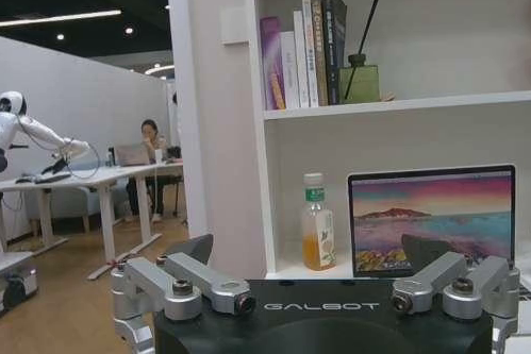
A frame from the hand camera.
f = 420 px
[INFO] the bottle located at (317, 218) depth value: 88 centimetres
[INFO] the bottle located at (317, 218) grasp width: 7 centimetres
